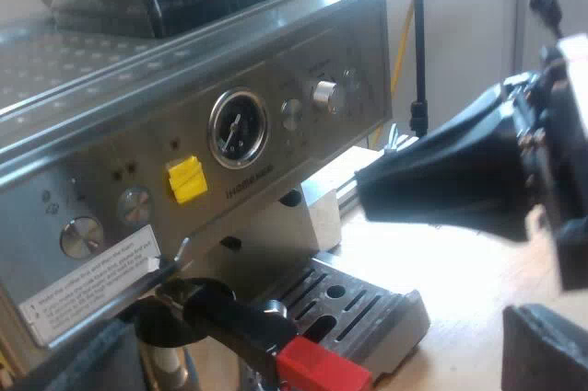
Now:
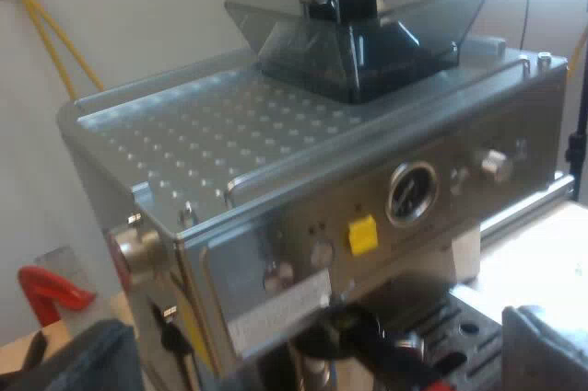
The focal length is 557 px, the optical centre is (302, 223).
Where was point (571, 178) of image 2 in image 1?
[417, 138]
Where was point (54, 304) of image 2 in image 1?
out of view
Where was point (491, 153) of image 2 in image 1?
[321, 81]
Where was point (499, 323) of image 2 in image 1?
[365, 280]
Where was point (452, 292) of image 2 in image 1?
[314, 258]
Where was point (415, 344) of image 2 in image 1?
[276, 310]
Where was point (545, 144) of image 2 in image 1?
[376, 75]
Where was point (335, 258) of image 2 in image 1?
[155, 209]
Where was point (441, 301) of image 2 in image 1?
[304, 270]
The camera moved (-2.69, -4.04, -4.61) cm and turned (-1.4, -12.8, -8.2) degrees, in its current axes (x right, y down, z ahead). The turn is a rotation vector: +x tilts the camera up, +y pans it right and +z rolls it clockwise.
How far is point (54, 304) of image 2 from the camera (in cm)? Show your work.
Match in image 1: out of view, so can't triangulate
Depth by eye ≈ 71.8 cm
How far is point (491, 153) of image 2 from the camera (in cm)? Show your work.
Match in image 1: (321, 81)
Lens distortion: small
Without the rotation = (321, 81) rotated by (1.4, 12.8, 8.2) degrees = (471, 74)
Parallax in y = 74 - 153 = -79 px
Pixels from centre = 74 - 223 = -149 px
Depth = (focal length * move down - pixels from centre * move ahead) / parallax = (557 * (-4.04) - (-149) * (-4.61)) / (-79) = (-2250.28 - 686.89) / (-79) = -2937.17 / (-79) = 37.2 cm
